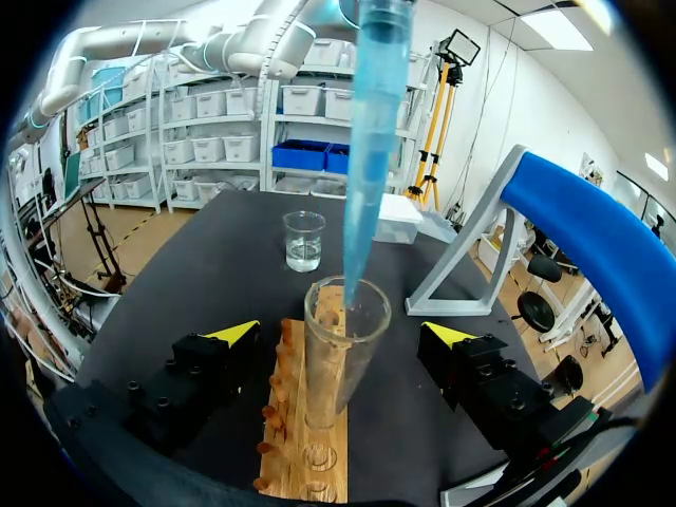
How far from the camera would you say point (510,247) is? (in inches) 9.7 in
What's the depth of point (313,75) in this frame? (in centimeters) 149.2 cm
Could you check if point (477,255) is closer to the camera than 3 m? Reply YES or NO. YES
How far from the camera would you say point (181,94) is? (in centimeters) 150.8 cm
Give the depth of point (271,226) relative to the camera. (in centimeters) 46.9 cm
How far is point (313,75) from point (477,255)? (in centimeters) 232.9 cm
